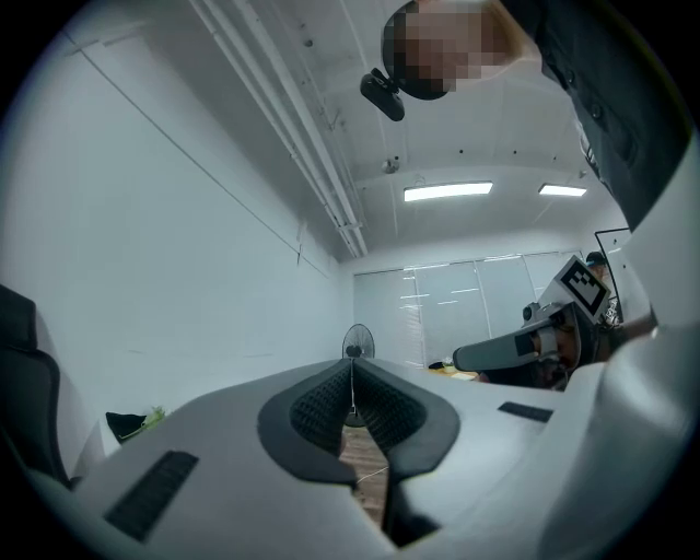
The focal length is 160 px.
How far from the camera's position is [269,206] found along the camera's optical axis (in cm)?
136.3

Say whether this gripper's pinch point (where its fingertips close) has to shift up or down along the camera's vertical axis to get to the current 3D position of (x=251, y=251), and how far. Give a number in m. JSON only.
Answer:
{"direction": "up", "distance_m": 0.263}

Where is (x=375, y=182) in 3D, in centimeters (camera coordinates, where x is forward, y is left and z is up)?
(247.3, -37.9, 157.6)

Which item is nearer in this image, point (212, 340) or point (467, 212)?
point (212, 340)

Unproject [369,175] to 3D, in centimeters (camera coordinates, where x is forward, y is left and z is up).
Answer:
(241.5, -26.7, 166.2)

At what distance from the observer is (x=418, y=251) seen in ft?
9.58

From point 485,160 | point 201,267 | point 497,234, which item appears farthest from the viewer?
point 497,234

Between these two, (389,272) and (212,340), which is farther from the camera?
(389,272)

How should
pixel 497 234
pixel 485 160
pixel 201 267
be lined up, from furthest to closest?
pixel 497 234, pixel 485 160, pixel 201 267

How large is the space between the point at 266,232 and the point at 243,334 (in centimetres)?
86.3

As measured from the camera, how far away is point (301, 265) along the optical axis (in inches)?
73.72

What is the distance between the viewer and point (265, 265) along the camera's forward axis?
131.5cm

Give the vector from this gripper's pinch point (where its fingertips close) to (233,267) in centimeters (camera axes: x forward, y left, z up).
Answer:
(89.0, 83.5, 12.6)

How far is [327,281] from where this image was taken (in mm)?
2569

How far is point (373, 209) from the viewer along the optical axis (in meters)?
3.07

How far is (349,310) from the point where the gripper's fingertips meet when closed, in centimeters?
279.9

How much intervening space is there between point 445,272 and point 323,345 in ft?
7.81

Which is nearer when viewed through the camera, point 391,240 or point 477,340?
point 477,340

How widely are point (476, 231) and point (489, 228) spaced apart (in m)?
0.34

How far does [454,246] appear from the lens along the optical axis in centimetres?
278.4

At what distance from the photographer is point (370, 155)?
2198 millimetres

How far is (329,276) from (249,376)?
1888 millimetres

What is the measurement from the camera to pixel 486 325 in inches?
89.95

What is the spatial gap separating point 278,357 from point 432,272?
2.67 metres

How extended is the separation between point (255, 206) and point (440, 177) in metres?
2.69

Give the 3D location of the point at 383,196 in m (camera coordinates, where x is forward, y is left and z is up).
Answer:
(2.758, -0.551, 1.467)

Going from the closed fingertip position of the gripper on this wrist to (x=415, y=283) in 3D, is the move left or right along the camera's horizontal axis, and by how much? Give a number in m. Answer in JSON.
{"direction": "right", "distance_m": 1.088}
